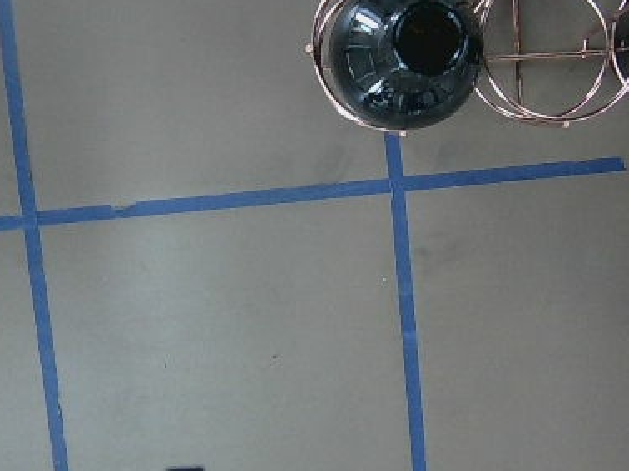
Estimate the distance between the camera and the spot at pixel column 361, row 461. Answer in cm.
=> around 54.1 cm
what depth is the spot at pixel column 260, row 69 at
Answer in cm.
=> around 50.4 cm
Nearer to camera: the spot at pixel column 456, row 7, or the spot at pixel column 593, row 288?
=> the spot at pixel column 456, row 7
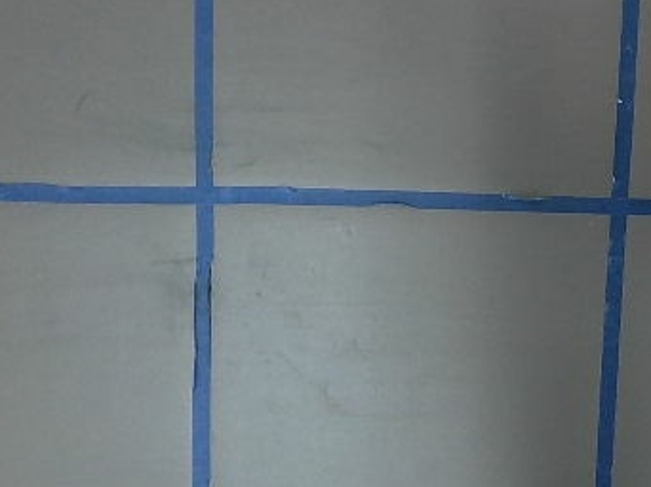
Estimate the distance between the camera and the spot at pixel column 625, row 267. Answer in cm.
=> around 50.2 cm
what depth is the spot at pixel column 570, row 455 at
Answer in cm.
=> around 52.1 cm
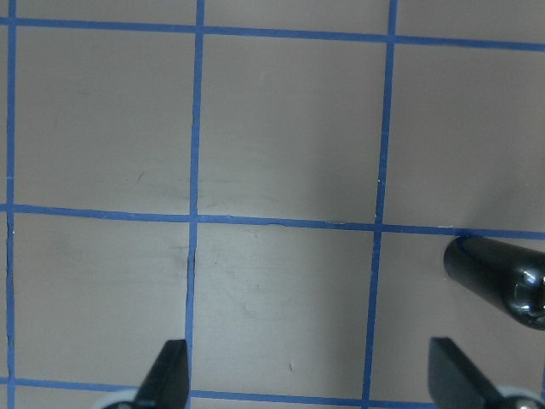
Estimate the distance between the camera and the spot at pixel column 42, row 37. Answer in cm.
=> around 49.7 cm
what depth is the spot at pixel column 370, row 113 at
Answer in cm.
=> around 50.1 cm
